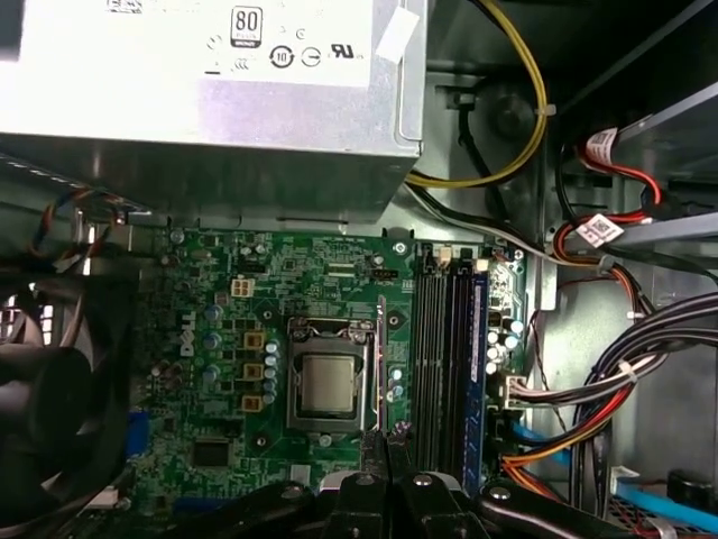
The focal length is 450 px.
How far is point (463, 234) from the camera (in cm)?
27.8
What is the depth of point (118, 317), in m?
0.204
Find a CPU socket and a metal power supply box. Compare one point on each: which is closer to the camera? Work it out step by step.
CPU socket: pixel (330, 350), depth ≈ 26.0 cm
Metal power supply box: pixel (226, 109), depth ≈ 12.4 cm
Compare the depths: 12.4 < 26.0
Closer: metal power supply box
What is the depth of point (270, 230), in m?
0.272
